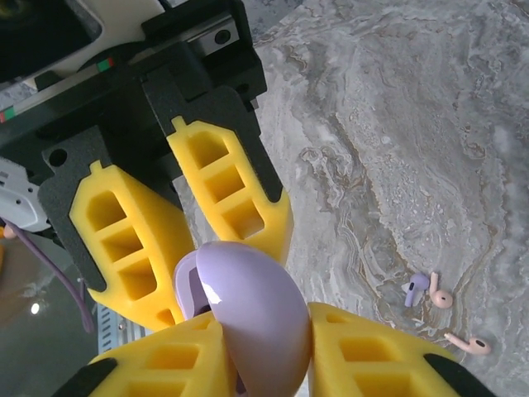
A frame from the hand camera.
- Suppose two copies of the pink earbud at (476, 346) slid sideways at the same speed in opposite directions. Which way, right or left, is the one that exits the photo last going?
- left
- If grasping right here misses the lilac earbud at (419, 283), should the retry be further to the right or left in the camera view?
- right
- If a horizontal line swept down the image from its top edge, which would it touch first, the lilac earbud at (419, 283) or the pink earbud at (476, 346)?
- the lilac earbud
